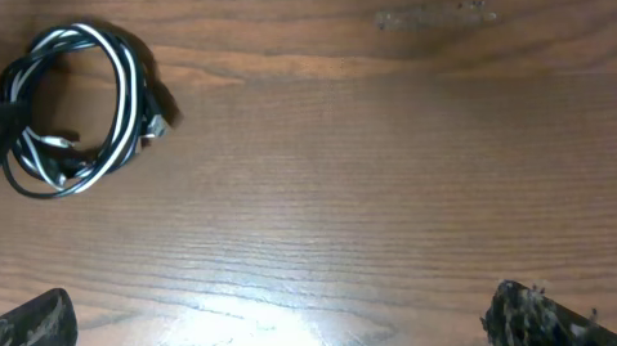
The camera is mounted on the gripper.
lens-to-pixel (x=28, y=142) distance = 31 centimeters.
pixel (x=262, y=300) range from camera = 31 centimeters.
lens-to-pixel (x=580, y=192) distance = 29 centimeters.
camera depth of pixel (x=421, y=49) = 31 centimeters.
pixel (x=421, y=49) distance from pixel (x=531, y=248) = 16 centimeters.
